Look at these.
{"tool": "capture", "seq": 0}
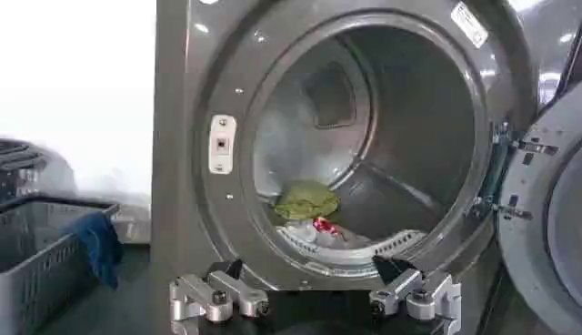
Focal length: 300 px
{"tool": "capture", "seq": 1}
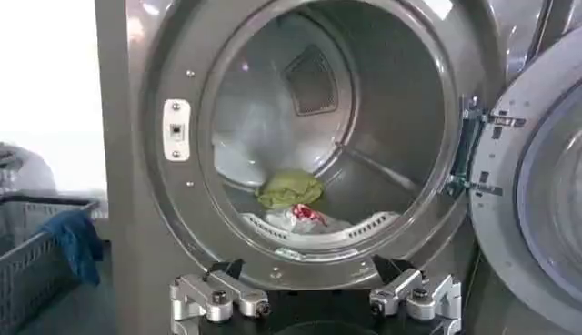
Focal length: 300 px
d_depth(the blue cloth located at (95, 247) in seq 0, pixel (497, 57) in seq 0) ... 1.3 inches.
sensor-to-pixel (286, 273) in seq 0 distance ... 2.6 inches.
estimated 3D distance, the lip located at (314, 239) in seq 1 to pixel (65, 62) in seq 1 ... 4.8 inches.
